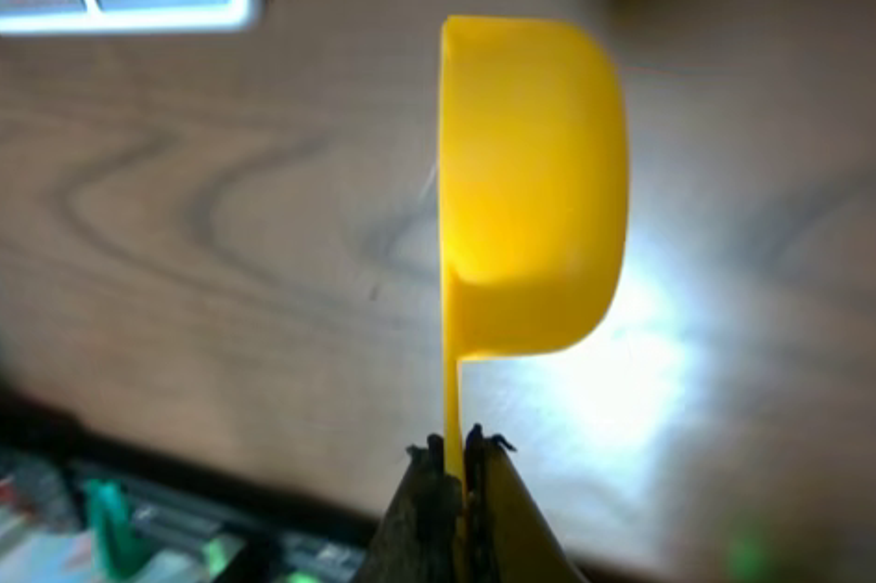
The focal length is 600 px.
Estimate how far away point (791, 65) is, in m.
0.172
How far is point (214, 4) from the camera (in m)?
0.219
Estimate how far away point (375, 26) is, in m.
0.215
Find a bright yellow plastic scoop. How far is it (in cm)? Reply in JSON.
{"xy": [531, 110], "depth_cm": 9.5}
